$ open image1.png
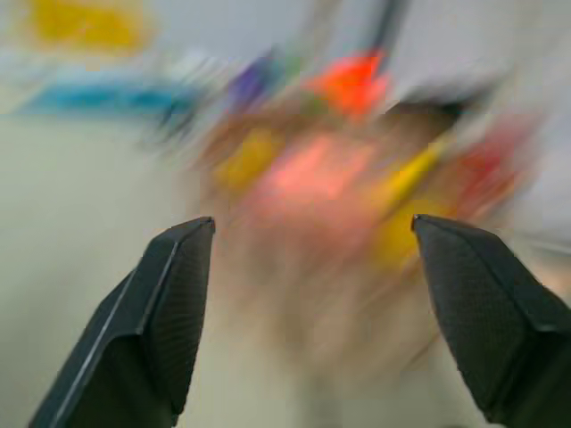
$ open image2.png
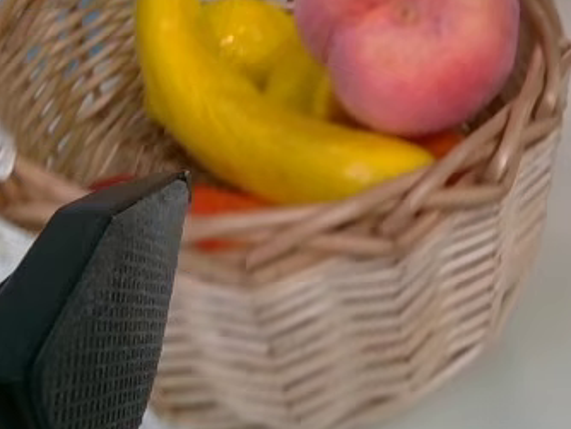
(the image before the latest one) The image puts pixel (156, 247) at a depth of 7.3 centimetres.
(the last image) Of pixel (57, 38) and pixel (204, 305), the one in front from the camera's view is pixel (204, 305).
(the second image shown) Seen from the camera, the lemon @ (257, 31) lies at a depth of 28.3 centimetres.
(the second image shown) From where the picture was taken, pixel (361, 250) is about 16.3 centimetres away.
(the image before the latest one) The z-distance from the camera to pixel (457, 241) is 7.8 centimetres.
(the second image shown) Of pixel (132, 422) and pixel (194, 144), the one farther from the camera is pixel (194, 144).
